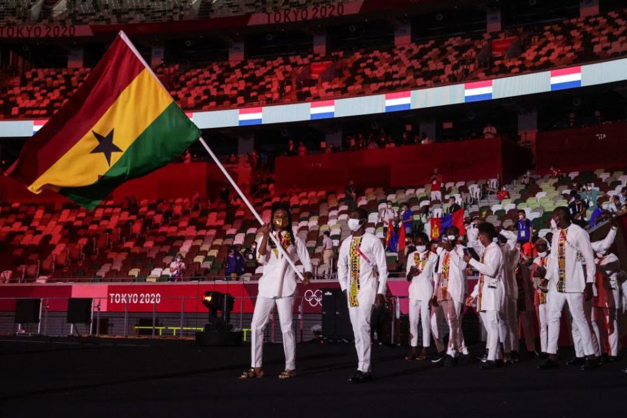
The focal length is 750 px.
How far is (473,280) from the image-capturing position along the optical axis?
56.9 feet

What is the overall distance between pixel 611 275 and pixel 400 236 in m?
9.85

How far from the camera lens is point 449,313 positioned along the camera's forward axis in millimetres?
10805

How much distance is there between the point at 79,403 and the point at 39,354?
20.3ft

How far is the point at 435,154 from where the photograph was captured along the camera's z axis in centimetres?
2733

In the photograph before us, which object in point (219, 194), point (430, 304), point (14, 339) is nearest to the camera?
point (430, 304)

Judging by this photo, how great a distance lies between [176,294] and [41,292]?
4.93m

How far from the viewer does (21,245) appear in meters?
29.3

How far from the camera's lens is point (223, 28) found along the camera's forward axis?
36.0m

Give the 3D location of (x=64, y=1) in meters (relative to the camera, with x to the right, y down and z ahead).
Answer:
(-13.37, -11.13, 40.28)

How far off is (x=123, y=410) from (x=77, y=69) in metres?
35.0

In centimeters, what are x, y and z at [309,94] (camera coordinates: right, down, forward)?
(-18, -487, 3189)

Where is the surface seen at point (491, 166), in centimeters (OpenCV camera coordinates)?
(617, -148, 2605)

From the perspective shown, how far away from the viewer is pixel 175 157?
9.48 meters

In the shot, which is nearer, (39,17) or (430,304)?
(430,304)

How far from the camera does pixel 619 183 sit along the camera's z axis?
2227cm

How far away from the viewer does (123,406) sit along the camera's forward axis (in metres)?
5.93

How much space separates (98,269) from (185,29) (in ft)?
48.5

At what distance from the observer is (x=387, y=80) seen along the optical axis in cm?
3138

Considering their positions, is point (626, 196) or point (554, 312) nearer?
point (554, 312)

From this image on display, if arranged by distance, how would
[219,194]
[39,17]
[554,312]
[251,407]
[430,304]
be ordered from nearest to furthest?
[251,407], [554,312], [430,304], [219,194], [39,17]

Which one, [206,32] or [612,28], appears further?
[206,32]

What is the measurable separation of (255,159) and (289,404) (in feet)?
86.8
